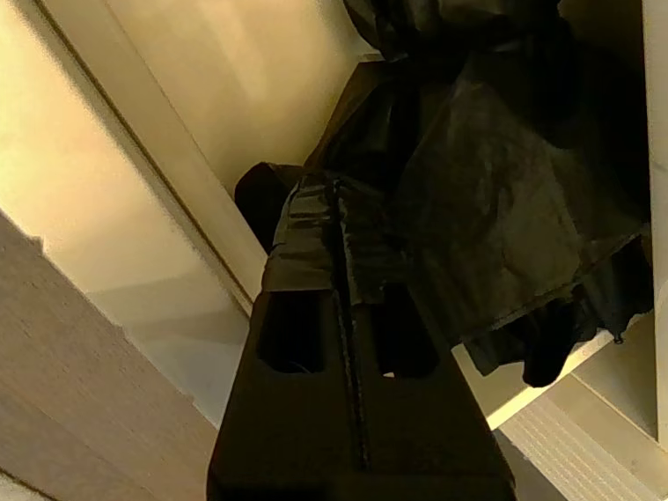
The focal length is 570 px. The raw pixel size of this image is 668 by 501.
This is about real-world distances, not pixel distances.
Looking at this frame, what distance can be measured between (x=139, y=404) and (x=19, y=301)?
196 millimetres

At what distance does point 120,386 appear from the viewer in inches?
23.85

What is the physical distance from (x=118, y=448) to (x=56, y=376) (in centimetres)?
14.0

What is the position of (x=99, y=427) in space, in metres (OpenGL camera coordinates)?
(-0.264, -0.198, -0.617)

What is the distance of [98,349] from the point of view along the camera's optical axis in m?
0.568

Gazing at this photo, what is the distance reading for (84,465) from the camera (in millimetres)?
635

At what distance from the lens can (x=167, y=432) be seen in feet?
2.218

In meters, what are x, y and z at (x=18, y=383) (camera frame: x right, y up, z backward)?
(-0.314, -0.133, -0.538)

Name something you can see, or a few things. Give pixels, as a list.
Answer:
- garment (502, 173)
- drawer floor (203, 40)

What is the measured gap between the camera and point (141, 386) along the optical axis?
2.039 ft

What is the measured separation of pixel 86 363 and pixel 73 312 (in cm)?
6.6

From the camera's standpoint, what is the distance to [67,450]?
2.003ft

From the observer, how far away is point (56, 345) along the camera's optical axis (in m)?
0.539

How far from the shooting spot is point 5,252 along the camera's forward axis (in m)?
0.473
